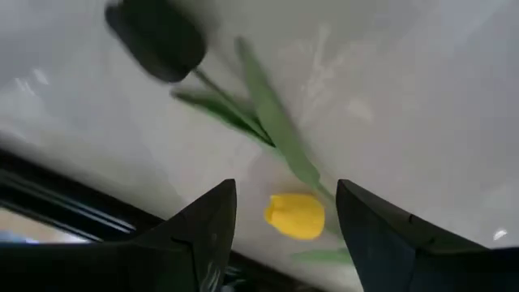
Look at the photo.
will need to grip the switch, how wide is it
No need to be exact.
No switch visible
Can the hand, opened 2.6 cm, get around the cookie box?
Can't see any cookie box
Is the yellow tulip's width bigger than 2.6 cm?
Yep
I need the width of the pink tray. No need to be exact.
Not in the image
